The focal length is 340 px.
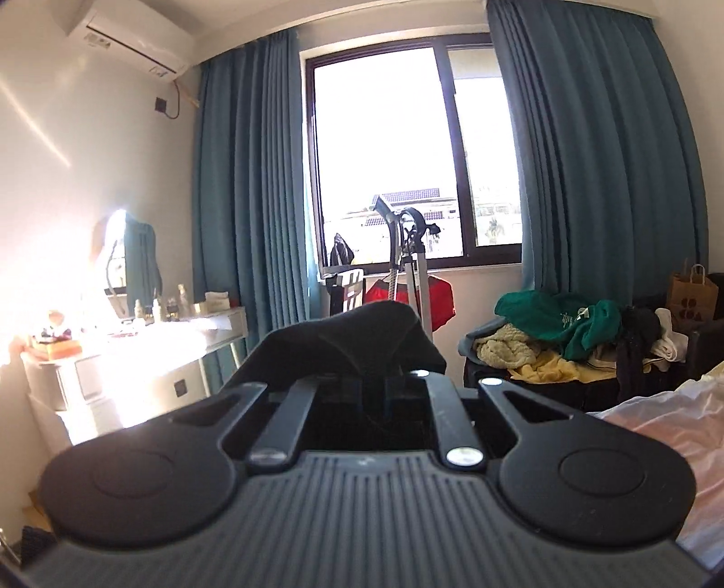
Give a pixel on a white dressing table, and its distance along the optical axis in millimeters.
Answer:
(181, 335), 1359 millimeters

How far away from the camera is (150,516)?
35 millimetres

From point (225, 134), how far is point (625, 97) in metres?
2.53

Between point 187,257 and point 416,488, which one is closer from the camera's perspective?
point 416,488

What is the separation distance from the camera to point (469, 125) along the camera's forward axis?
69.36 inches

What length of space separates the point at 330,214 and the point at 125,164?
129.7 cm

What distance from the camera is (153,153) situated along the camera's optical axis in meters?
1.61

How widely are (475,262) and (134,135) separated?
2089mm

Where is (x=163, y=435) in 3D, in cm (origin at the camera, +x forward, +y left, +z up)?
(5.7, 4.4, -3.3)

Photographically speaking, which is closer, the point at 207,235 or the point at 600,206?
the point at 600,206

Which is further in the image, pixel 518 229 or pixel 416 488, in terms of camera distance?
pixel 518 229

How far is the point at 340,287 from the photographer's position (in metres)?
1.03

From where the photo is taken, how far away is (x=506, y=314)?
4.763 ft

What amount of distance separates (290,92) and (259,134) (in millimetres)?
324

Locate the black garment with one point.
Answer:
[362,330]

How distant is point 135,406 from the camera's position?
3.309 ft

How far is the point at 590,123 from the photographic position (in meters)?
1.41

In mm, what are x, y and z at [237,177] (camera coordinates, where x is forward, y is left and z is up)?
(1886, 803, 637)

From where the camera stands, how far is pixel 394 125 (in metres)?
1.91
